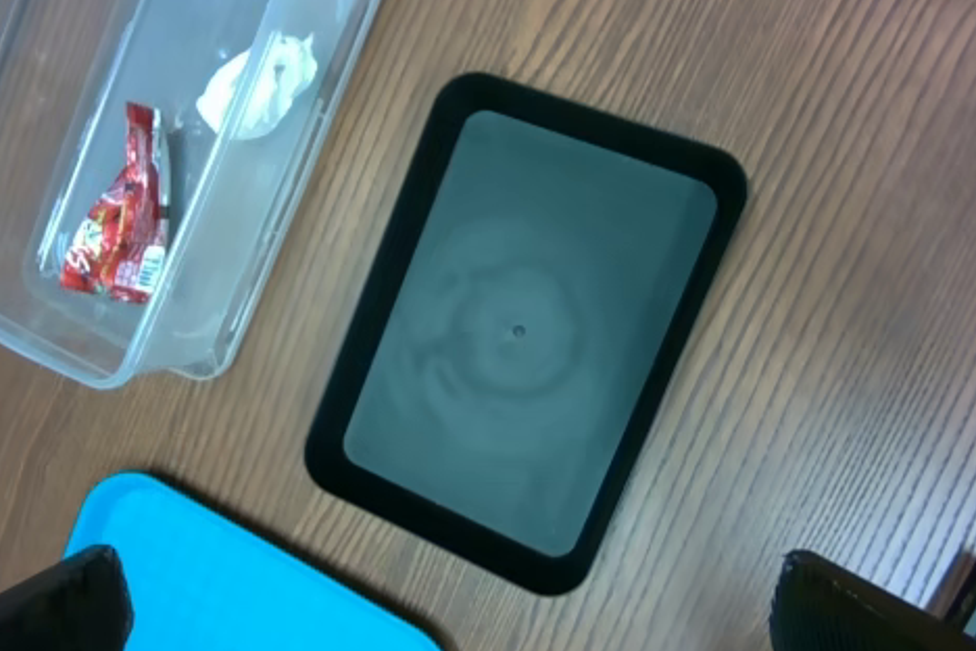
Is the red wrapper left or right of the robot hand? Answer: left
How much more forward travel do the fingers need to be level with the red wrapper? I need it in mm. Number only. Answer: 365
